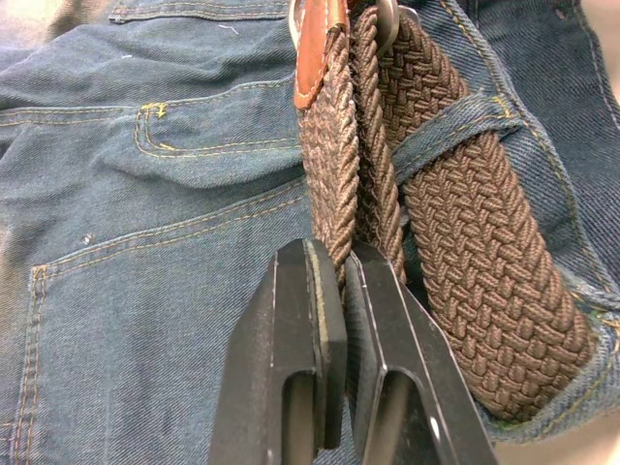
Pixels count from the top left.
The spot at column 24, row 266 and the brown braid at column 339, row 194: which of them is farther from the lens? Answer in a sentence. The spot at column 24, row 266 is further.
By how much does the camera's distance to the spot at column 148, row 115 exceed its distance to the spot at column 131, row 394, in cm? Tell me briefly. Around 4.5 centimeters deeper.
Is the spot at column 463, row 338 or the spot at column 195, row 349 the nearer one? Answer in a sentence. That's the spot at column 463, row 338.
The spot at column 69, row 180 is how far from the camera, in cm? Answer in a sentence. It's roughly 23.4 centimeters from the lens.
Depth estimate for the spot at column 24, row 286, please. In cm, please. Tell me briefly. About 22.0 centimeters.
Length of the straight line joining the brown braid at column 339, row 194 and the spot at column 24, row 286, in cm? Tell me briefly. 21.6 centimeters or so.
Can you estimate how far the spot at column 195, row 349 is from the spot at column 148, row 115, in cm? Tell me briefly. approx 13.7 centimeters
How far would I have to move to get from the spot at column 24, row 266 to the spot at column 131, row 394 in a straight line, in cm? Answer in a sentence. I'd say 11.1 centimeters.
